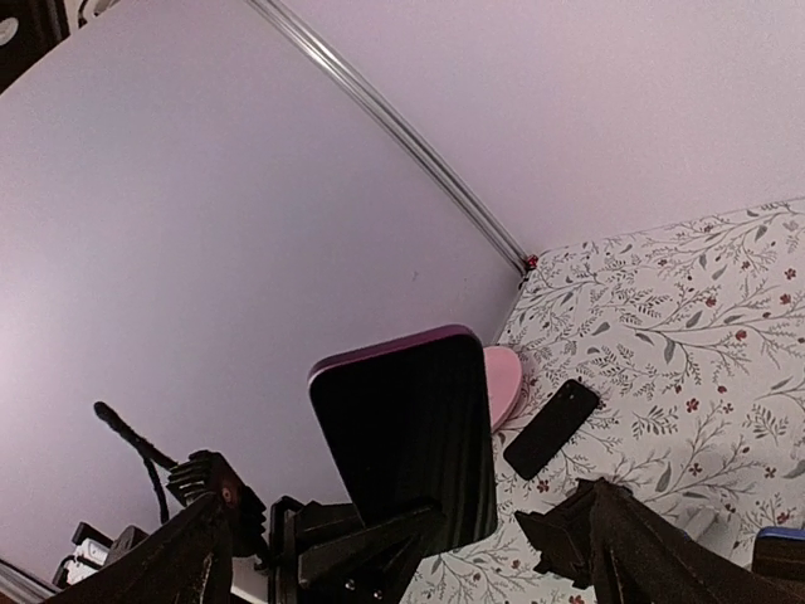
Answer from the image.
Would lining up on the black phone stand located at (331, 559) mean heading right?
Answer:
No
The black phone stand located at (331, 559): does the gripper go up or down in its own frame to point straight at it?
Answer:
Down.
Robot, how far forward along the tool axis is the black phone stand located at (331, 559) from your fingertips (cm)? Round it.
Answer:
Roughly 5 cm.
